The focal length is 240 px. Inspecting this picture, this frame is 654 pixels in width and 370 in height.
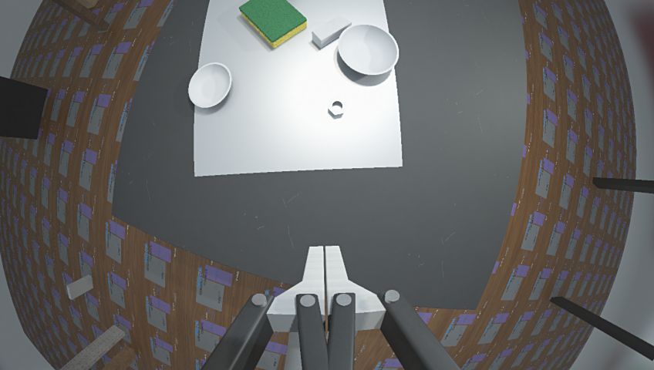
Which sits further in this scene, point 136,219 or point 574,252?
point 574,252

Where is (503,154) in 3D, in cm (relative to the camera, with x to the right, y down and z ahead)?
(35.0, -6.0, 37.4)

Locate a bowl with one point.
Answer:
(368, 48)

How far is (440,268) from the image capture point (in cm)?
37.9

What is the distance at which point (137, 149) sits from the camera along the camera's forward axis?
341 millimetres

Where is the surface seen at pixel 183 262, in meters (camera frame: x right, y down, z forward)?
(-0.730, 0.393, 1.001)

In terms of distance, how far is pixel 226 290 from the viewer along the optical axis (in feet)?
3.34

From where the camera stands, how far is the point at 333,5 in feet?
1.13

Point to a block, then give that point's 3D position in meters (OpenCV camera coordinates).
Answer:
[330,30], at (0.006, -0.246, 0.321)

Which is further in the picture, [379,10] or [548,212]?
[548,212]

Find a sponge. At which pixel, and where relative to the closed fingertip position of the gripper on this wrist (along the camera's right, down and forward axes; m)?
[274, 19], offset (-0.086, -0.302, 0.222)

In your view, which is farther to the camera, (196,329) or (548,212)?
(548,212)

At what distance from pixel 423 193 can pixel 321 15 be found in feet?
1.17

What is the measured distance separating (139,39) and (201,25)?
1.21m

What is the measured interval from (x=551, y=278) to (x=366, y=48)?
2070 mm

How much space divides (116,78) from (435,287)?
178.5 cm

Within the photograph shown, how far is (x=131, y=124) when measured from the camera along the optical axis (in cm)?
33.8

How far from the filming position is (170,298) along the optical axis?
1.01 m

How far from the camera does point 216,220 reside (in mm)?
356

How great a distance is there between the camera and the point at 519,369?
1192 mm
